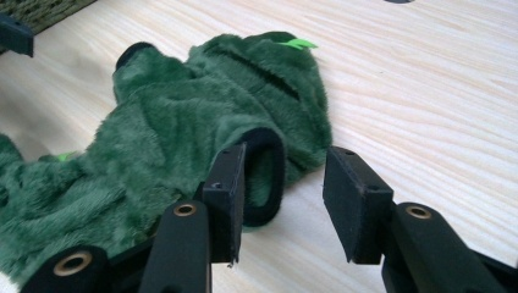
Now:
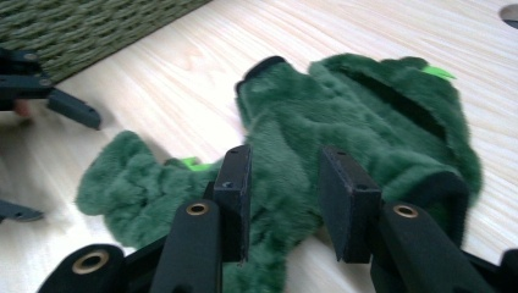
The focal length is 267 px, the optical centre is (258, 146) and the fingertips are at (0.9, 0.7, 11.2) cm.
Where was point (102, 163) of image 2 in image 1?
out of view
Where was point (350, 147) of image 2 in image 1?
[198, 118]
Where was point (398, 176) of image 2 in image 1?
[227, 138]
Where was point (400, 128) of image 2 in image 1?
[272, 100]
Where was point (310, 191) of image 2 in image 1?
[165, 165]
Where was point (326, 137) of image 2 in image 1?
[179, 112]
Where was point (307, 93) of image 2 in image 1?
[170, 74]
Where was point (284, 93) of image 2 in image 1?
[148, 77]
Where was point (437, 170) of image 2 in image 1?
[254, 127]
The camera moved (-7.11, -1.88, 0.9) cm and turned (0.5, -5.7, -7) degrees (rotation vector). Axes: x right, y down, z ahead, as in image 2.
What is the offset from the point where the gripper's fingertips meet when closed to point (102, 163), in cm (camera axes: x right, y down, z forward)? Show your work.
Same point in image 1: out of view, so can't triangulate
Depth ≈ 18.0 cm
Right of the camera = (x - centre x) × depth / focal length = (102 - 258) × 18.0 / 267 = -10.5 cm
Down from the camera = (y - centre y) × depth / focal length = (163 - 146) × 18.0 / 267 = 1.1 cm
Offset = (right, down, depth) - fingertips = (-10.5, 1.1, 18.0) - (0.9, 0.7, 11.2) = (-11.4, 0.4, 6.8) cm
Would closing now pinch that exact spot? no
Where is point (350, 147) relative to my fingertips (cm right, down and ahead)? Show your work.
Same point in image 1: (198, 118)
Lens distortion: small
With the camera's turn undone = (198, 118) rotated by (-0.5, 5.7, 7) degrees = (229, 115)
Shift in x = 229 - 350 = -121 px
Pixels from centre = 229 - 258 = -29 px
Depth = (focal length × move right - pixels from centre × move ahead) / shift = (267 × (-7.11) - (-29) × 0.9) / (-121) = (-1898.37 - (-26.1)) / (-121) = -1872.27 / (-121) = 15.5 cm
Right of the camera = (x - centre x) × depth / focal length = (350 - 258) × 15.5 / 267 = 5.3 cm
Down from the camera = (y - centre y) × depth / focal length = (147 - 146) × 15.5 / 267 = 0.1 cm
Offset = (right, down, depth) - fingertips = (5.3, 0.1, 15.5) - (0.9, 0.7, 11.2) = (4.4, -0.6, 4.3) cm
Would closing now pinch that exact spot? no
